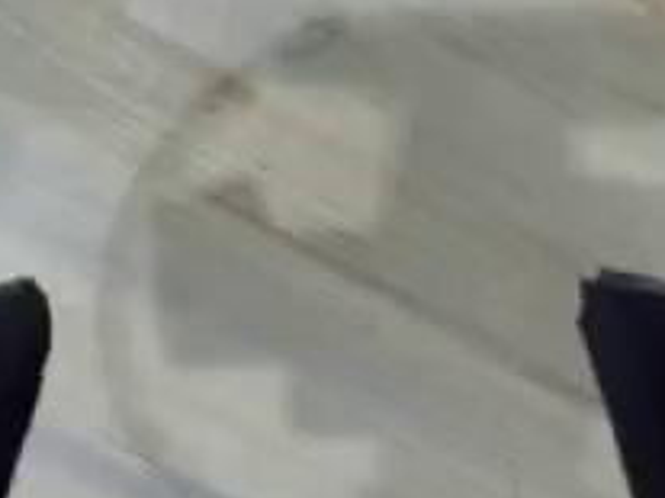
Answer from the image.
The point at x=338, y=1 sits 16 inches from the camera.
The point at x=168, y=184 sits 17 inches from the camera.
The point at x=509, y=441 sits 17 inches from the camera.
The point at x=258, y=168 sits 17 inches from the camera.
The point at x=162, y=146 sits 16 inches from the camera.
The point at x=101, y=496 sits 17 inches from the camera.
